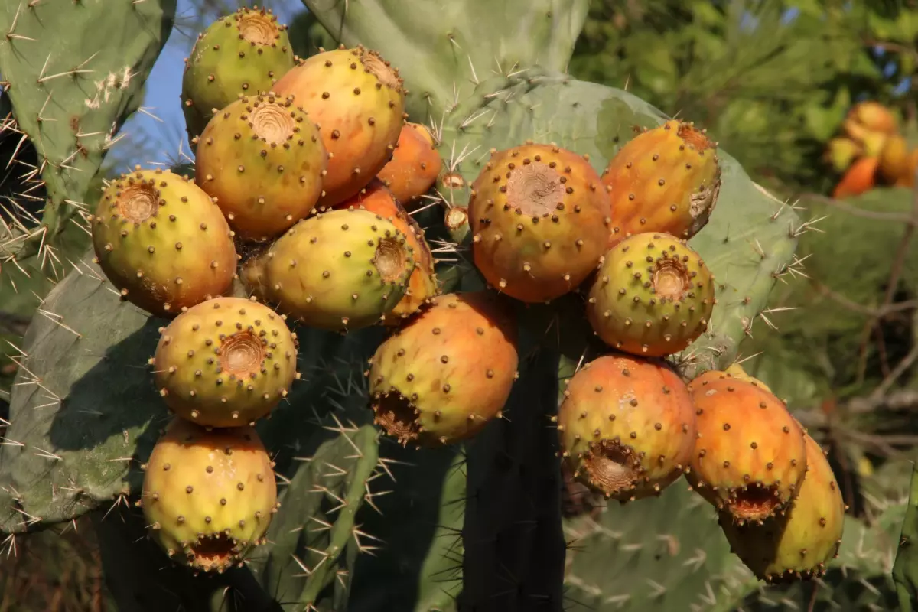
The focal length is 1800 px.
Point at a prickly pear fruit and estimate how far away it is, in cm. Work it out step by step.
Location: (334, 269)
Edge pixels: (244, 280), (415, 260)
Span in the image = √((415 − 244)² + (280 − 260)²) = 172 px
Actual span ≈ 6.8 cm
Distance = focal length × actual span ÷ span in the image = 1800 × 6.8 ÷ 172 = 71.2 cm
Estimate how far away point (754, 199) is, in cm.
93.0
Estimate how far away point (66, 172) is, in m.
0.906
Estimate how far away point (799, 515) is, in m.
0.756
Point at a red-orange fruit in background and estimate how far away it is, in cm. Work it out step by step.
Location: (662, 183)
Edge pixels: (609, 237), (708, 138)
Span in the image = √((708 − 609)² + (237 − 138)²) = 140 px
Actual span ≈ 5.9 cm
Distance = focal length × actual span ÷ span in the image = 1800 × 5.9 ÷ 140 = 75.9 cm
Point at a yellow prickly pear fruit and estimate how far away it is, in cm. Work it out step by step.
Location: (349, 113)
Edge pixels: (340, 49), (359, 188)
Span in the image = √((359 − 340)² + (188 − 49)²) = 140 px
Actual span ≈ 5.9 cm
Distance = focal length × actual span ÷ span in the image = 1800 × 5.9 ÷ 140 = 75.9 cm
